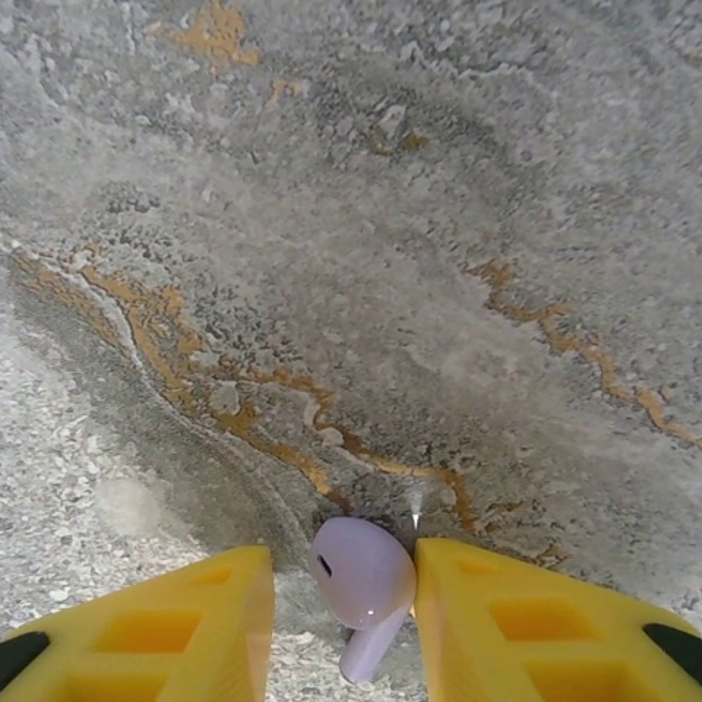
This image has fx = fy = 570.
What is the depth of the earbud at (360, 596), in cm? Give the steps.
Real size ≈ 1.4 cm
Opposite edges: (329, 606), (414, 580)
Size in the image = sqrt((414 - 329)^2 + (606 - 580)^2) = 89 px
Distance = focal length * real size / size in the image = 570 * 1.4 / 89 = 9.0 cm
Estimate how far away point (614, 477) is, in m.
0.084
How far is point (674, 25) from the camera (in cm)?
6.4
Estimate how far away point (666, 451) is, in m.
0.081
